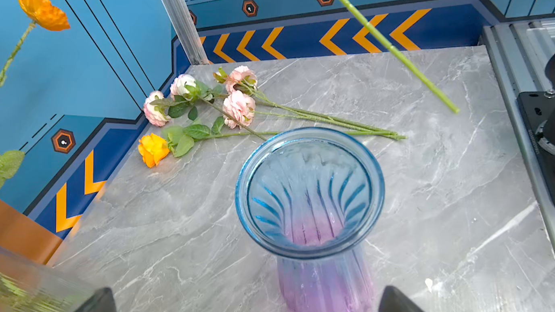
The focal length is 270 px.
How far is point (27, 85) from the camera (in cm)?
47.9
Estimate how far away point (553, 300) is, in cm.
27.8
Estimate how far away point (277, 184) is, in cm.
22.4
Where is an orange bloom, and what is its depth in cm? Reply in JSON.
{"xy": [44, 13], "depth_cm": 33.2}
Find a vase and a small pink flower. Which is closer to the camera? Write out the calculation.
Vase: pixel (310, 185), depth ≈ 22.7 cm
Small pink flower: pixel (237, 104), depth ≈ 56.1 cm
Compare the depths: 22.7 < 56.1
Closer: vase
